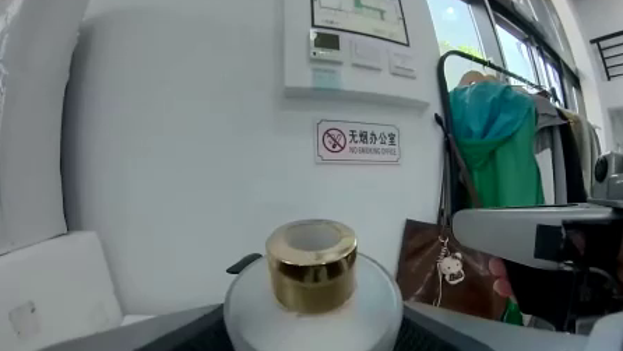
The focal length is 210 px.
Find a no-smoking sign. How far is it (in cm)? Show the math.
Location: (359, 143)
Endpoints: (358, 122), (358, 164)
Size in the image = 164 − 122 = 42 px
True size ≈ 11.4 cm
Distance from the camera = focal length × true size ÷ size in the image = 210 × 11.4 ÷ 42 = 57.0 cm
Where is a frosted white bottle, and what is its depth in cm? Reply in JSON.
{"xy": [313, 341], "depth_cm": 7.1}
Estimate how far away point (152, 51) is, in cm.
40.1
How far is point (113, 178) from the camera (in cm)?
40.7
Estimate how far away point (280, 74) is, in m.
0.479
